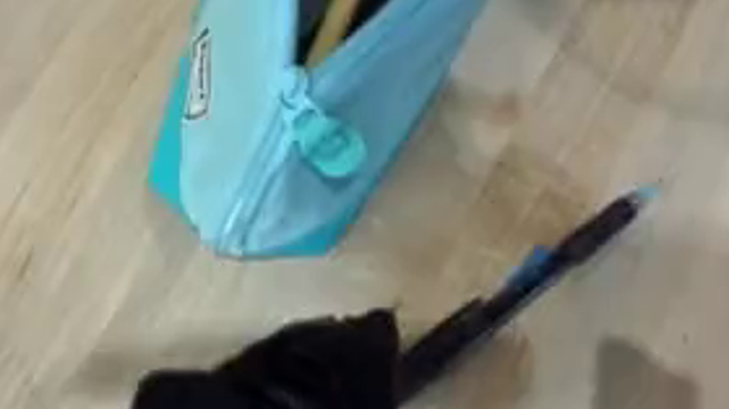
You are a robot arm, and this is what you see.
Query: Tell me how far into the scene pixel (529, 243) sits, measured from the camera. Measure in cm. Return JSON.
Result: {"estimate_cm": 38.9}
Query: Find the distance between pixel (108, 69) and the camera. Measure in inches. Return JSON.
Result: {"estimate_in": 15.7}
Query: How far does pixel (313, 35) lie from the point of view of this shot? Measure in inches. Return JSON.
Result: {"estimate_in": 14.5}
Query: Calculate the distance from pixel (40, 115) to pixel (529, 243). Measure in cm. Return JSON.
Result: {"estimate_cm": 20.6}
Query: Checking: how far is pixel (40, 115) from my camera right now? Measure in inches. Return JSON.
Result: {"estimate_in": 15.5}
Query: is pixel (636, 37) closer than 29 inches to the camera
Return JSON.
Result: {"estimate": true}
